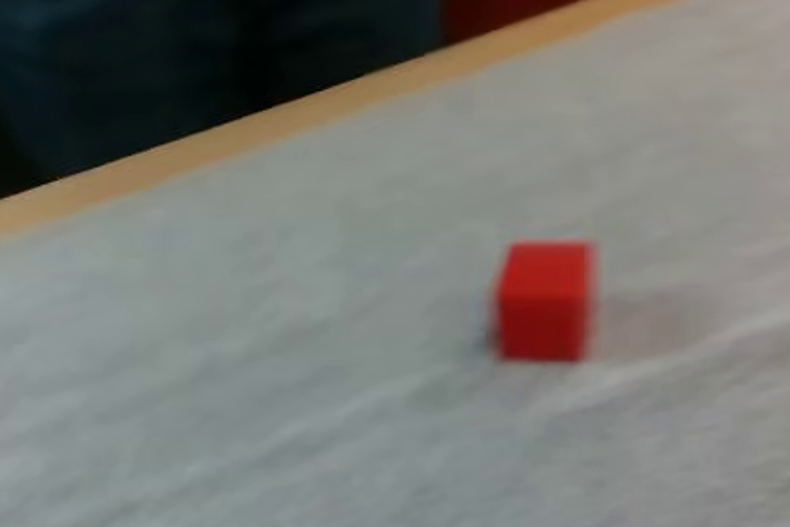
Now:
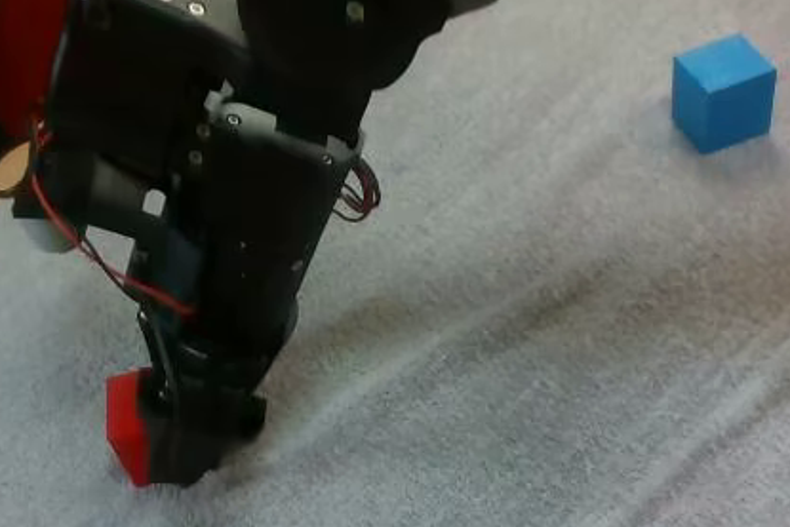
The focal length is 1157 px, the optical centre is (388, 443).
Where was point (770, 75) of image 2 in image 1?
out of view
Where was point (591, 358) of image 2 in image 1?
out of view
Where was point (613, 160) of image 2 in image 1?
out of view
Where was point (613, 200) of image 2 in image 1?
out of view
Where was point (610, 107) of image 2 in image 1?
out of view
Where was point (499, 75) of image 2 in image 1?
out of view
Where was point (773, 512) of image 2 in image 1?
out of view
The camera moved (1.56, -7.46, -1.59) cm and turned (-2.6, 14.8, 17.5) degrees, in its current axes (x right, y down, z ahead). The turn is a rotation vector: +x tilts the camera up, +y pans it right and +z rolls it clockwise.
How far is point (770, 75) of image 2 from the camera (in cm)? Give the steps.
Match in image 1: out of view, so can't triangulate
Estimated depth ≈ 56.5 cm
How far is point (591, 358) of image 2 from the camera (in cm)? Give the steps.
Match in image 1: out of view, so can't triangulate
Estimated depth ≈ 52.5 cm
